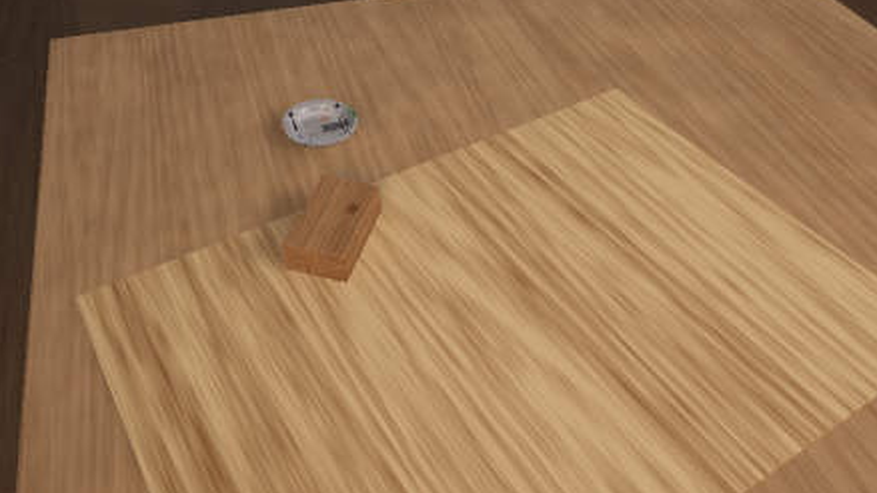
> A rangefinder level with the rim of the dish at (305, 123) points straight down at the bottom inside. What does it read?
7 mm
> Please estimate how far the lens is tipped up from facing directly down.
44°
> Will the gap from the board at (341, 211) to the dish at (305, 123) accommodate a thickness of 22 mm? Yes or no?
yes
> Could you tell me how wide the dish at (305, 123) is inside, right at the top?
46 mm
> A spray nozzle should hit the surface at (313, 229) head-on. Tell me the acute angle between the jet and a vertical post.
0°
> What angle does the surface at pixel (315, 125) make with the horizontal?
2°
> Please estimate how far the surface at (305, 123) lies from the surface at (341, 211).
113 mm
